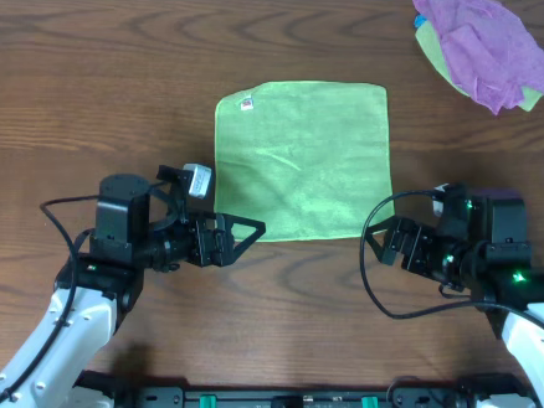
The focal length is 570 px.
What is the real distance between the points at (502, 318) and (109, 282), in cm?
41.4
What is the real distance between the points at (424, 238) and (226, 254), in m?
0.255
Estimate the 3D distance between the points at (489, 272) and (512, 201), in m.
0.085
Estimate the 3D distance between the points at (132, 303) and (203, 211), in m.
0.207
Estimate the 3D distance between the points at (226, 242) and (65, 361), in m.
0.251
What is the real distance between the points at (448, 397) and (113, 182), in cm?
49.7
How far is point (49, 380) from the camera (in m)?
0.483
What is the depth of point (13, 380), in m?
0.473
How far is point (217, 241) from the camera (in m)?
0.709
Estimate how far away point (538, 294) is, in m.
0.572
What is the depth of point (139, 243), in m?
0.689
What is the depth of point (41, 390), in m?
0.471
